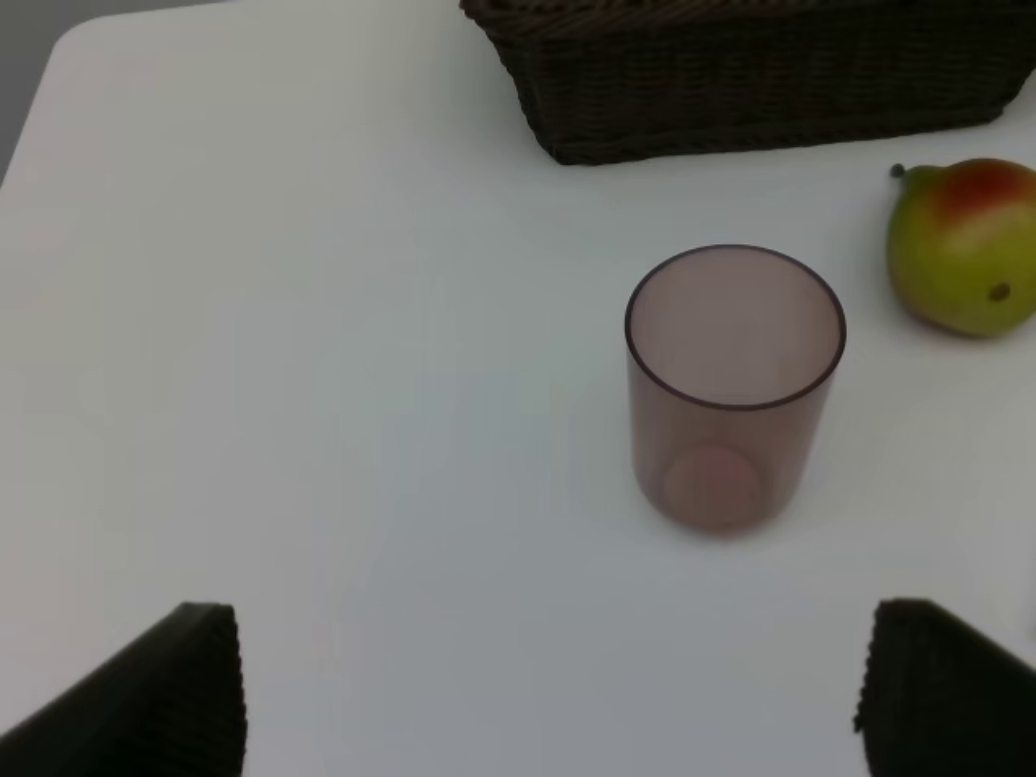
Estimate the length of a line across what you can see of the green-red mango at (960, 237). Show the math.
Actual size: about 6.4 cm
Edge pixels: (960, 162), (960, 334)
Apparent size = 334 - 162 = 172 px
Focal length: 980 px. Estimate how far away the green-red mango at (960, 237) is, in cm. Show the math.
Distance from the camera = focal length * actual size / apparent size = 980 * 6.4 / 172 = 36.5 cm
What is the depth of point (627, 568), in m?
0.351
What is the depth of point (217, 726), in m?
0.114
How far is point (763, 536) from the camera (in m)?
0.351
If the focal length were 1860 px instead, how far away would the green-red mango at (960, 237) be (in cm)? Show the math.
Distance from the camera = focal length * actual size / apparent size = 1860 * 6.4 / 172 = 69.2 cm
